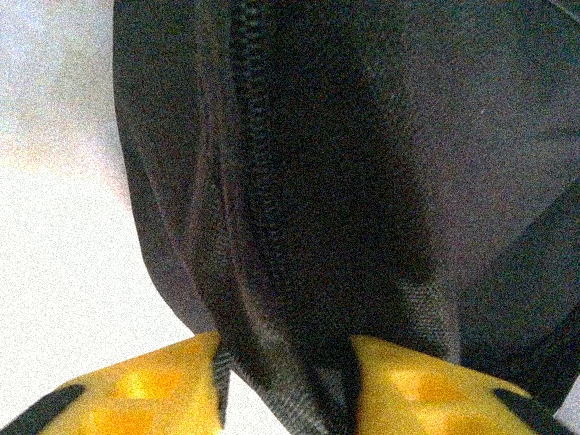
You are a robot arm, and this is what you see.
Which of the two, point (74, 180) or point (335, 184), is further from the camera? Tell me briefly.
Point (74, 180), it's more distant.
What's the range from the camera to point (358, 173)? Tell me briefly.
Roughly 3.0 inches from the viewpoint.
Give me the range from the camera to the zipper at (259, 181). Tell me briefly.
I'd estimate 2.6 inches.
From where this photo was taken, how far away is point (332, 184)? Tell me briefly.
Maybe 3.1 inches.
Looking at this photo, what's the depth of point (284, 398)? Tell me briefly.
Maybe 3.1 inches.
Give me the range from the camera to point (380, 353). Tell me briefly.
Point (380, 353) sits about 3.1 inches away.
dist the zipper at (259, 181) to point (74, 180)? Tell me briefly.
Around 4.6 inches, point to point.
